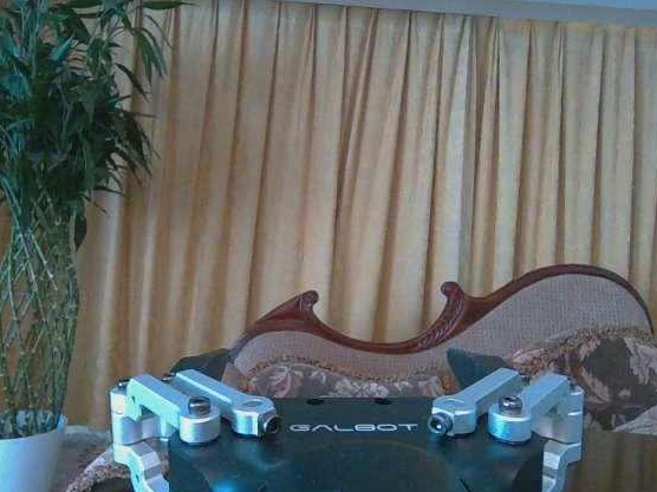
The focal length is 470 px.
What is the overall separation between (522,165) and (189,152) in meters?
1.734

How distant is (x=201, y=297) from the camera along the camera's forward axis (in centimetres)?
238.0

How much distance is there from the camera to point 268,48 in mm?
2422

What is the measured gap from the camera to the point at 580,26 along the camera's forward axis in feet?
8.200

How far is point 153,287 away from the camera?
2.335 metres

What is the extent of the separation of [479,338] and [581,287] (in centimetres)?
45.3

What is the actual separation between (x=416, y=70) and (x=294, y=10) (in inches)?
27.95

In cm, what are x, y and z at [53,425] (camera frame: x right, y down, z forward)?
(-104.5, 68.4, 172.4)

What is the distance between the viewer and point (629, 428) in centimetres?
138.5

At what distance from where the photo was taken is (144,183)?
237.5 cm

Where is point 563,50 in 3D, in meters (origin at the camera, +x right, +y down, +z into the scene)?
(1.239, -1.037, 2.494)

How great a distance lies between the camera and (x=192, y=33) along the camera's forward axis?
241.0 centimetres

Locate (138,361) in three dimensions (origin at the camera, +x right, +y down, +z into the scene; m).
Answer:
(-0.952, 0.582, 2.299)

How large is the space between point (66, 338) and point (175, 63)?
1.480 metres

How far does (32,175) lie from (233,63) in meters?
1.191

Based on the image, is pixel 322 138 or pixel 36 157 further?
pixel 322 138

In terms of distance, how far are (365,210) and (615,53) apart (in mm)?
1563

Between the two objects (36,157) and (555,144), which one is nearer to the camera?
(36,157)

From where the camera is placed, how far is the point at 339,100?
7.922 ft

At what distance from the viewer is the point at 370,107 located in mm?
2434
